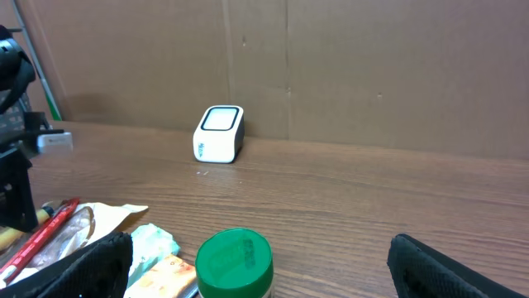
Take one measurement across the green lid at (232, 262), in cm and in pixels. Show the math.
True span: about 6.4 cm
Endpoints: (195, 262), (272, 262)
Span in the image = 272 - 195 = 77 px
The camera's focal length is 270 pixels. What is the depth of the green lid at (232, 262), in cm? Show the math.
Depth = focal length * true span / span in the image = 270 * 6.4 / 77 = 22.4 cm
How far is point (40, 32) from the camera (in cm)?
82.6
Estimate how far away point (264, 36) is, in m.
0.582
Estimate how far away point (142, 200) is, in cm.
45.1
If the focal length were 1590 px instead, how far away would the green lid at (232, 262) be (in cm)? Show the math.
Depth = focal length * true span / span in the image = 1590 * 6.4 / 77 = 132.2 cm
